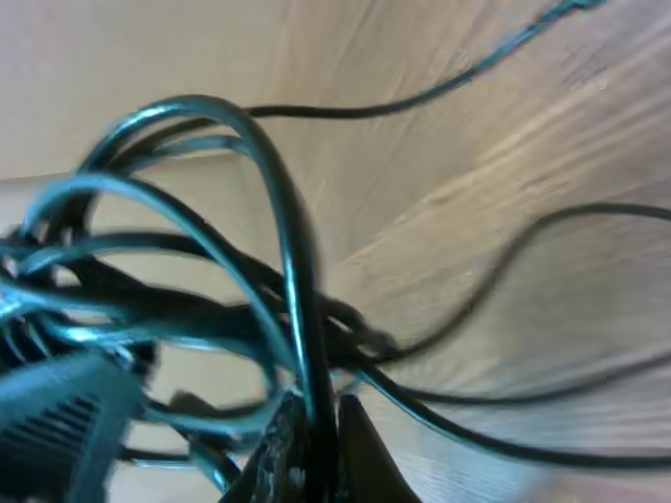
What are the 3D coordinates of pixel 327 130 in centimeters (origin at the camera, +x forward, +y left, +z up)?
(62.3, 1.1, 16.6)

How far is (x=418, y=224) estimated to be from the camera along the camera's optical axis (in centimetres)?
47.8

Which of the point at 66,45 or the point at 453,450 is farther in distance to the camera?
the point at 66,45

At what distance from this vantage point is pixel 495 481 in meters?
0.456

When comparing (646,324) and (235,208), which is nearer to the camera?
(646,324)

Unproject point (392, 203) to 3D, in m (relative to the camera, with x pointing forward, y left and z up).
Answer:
(0.515, -0.064, 0.055)

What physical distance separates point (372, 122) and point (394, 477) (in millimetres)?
487

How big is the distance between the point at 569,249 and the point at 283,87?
56.3cm

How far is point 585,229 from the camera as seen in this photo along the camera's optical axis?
30.0 centimetres

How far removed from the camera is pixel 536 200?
1.088ft

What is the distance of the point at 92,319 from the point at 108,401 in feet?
0.079

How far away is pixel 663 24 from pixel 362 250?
41.7 centimetres

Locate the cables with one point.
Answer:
(186, 266)

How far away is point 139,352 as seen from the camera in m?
0.120

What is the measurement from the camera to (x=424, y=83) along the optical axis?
1.366 ft

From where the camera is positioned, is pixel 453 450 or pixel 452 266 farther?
pixel 453 450

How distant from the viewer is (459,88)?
1.235 feet

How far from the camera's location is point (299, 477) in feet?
0.203
